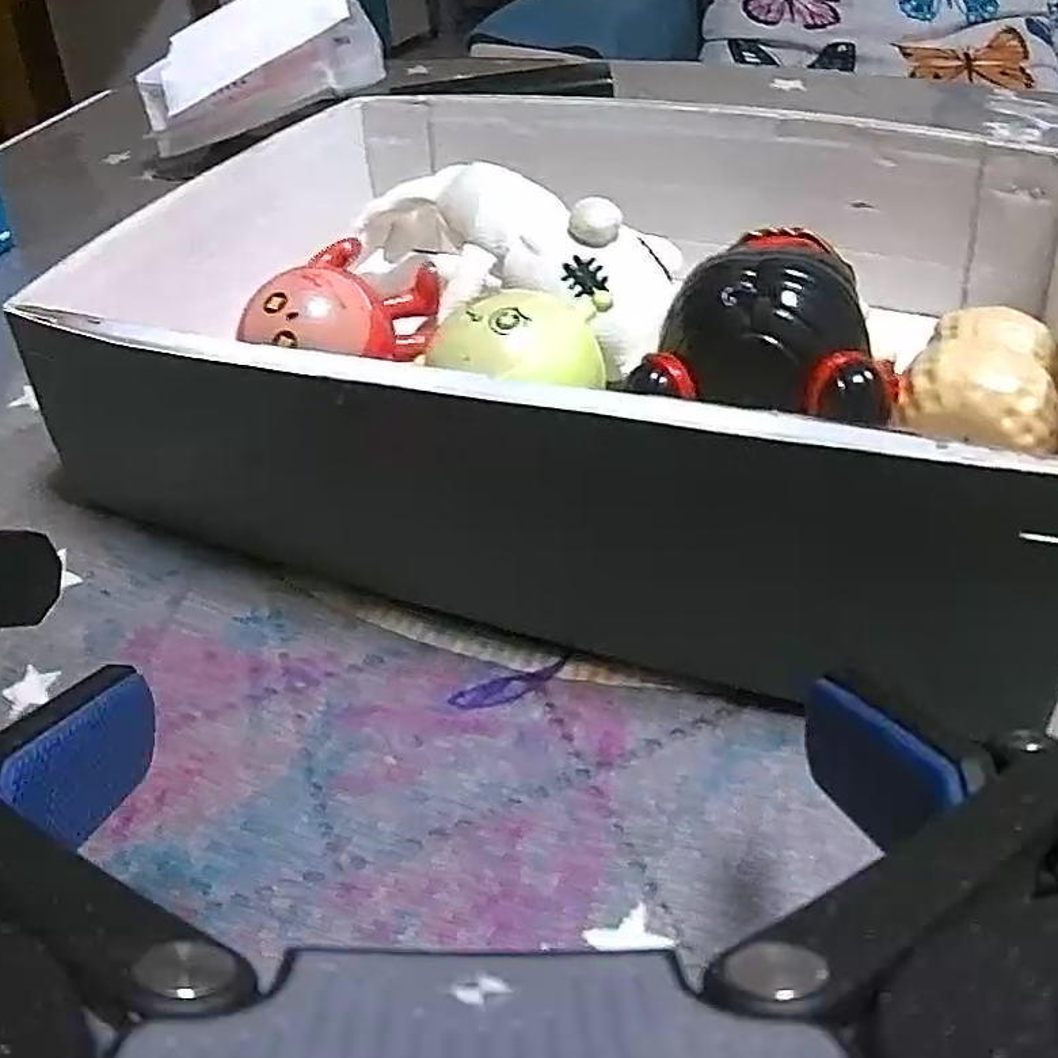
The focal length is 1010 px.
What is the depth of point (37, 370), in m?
0.273
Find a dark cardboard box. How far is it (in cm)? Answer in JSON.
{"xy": [615, 522], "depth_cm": 20.0}
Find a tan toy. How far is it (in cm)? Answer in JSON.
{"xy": [989, 376], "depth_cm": 22.6}
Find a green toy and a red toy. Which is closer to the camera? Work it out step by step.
Green toy: pixel (518, 339), depth ~ 25.4 cm
Red toy: pixel (295, 320), depth ~ 28.7 cm
Compare the depths: 25.4 < 28.7
Closer to the camera: green toy
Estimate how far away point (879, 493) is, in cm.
16.8
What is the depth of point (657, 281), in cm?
29.4
